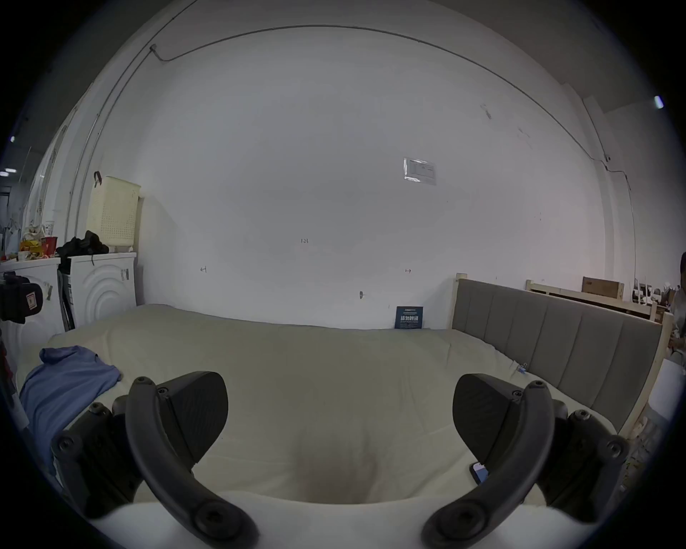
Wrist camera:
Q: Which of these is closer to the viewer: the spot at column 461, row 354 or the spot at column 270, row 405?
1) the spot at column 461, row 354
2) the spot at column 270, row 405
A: 2
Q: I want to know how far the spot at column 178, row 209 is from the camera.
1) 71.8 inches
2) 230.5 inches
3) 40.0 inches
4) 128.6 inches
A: 3
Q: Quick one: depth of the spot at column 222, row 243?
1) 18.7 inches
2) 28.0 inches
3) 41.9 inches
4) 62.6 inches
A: 3
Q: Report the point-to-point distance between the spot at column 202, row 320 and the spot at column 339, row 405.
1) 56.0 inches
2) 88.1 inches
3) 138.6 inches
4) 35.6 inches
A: 4
